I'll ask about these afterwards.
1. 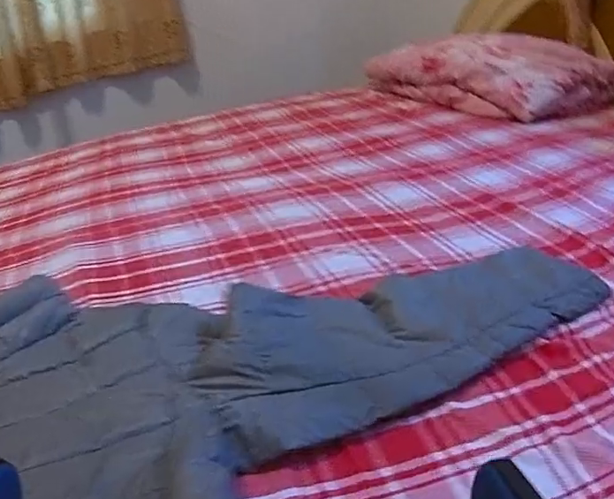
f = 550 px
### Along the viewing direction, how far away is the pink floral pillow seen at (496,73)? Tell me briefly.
Somewhere near 110.6 cm.

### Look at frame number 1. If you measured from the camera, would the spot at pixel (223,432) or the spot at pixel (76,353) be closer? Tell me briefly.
the spot at pixel (223,432)

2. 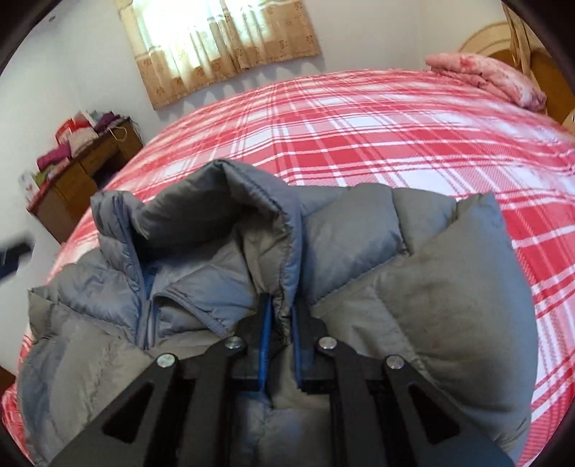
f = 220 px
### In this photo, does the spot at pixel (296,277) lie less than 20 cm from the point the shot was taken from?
yes

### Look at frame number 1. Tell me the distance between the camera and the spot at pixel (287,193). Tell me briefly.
Roughly 80.7 cm.

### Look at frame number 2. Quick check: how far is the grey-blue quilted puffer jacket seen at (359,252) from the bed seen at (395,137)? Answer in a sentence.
They're about 20.7 cm apart.

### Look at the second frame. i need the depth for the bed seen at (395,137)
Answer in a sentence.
I'd say 22.2 cm.

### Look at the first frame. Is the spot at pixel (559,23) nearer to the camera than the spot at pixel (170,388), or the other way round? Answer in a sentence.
The spot at pixel (170,388) is nearer.

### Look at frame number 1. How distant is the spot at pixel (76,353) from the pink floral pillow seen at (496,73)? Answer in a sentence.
My estimate is 103.2 cm.

